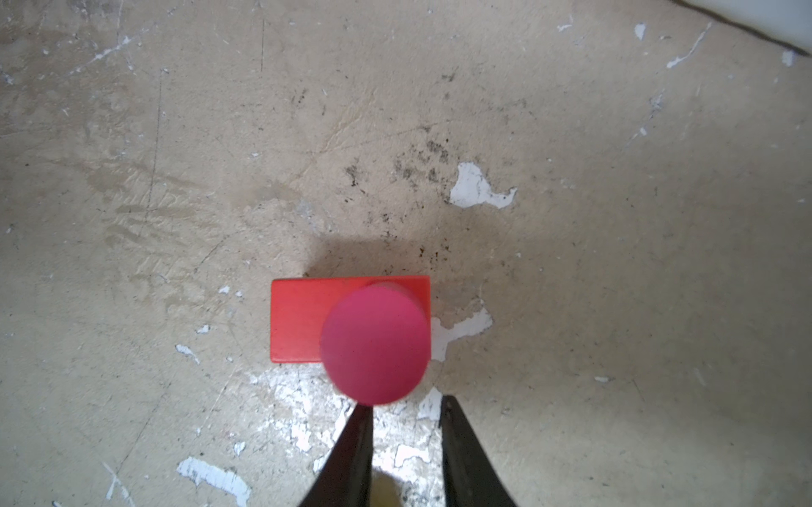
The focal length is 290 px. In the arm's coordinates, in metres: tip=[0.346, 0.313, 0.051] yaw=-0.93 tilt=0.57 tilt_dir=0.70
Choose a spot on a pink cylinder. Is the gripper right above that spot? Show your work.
Pink cylinder: pixel (375, 347)
Where the gripper would land: (405, 375)
Error right in the picture ≈ -0.006 m
Error up in the picture ≈ 0.024 m
Picture right, in the arm's axes = (cos(yaw), sin(yaw)) = (cos(-0.93), sin(-0.93)) = (0.598, -0.802)
Picture up, in the arm's axes = (-sin(yaw), cos(yaw)) = (0.802, 0.598)
Move = error right × picture right + error up × picture up = -0.006 × (0.598, -0.802) + 0.024 × (0.802, 0.598) = (0.016, 0.019) m
New position = tip + move = (0.346, 0.313) + (0.016, 0.019) = (0.362, 0.332) m
Distance to move = √(0.016² + 0.019²) = 0.025 m
Lined up (within 0.02 m)? 0.025 ≥ 0.02, so no
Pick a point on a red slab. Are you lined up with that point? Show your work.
Red slab: pixel (298, 324)
Where the gripper would land: (405, 375)
Error right in the picture ≈ -0.038 m
Error up in the picture ≈ 0.026 m
Picture right, in the arm's axes = (cos(yaw), sin(yaw)) = (cos(-0.93), sin(-0.93)) = (0.598, -0.802)
Picture up, in the arm's axes = (-sin(yaw), cos(yaw)) = (0.802, 0.598)
Move = error right × picture right + error up × picture up = -0.038 × (0.598, -0.802) + 0.026 × (0.802, 0.598) = (-0.002, 0.046) m
New position = tip + move = (0.346, 0.313) + (-0.002, 0.046) = (0.344, 0.359) m
Distance to move = √((-0.002)² + 0.046²) = 0.046 m
Lined up (within 0.02 m)? 0.046 ≥ 0.02, so no
